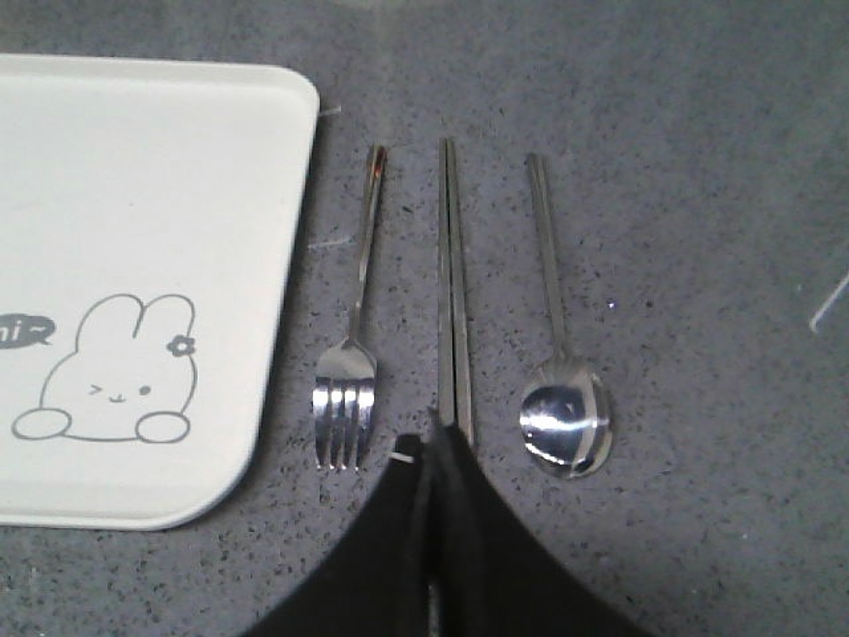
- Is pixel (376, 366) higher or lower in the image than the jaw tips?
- Higher.
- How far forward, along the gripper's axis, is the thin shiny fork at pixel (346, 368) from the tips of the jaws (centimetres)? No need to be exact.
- About 15 cm.
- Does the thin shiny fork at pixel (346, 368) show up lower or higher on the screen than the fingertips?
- Higher.
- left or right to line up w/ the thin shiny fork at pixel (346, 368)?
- Left.
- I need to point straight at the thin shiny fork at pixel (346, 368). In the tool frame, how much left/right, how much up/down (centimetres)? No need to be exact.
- 3 cm to the left; 5 cm down.
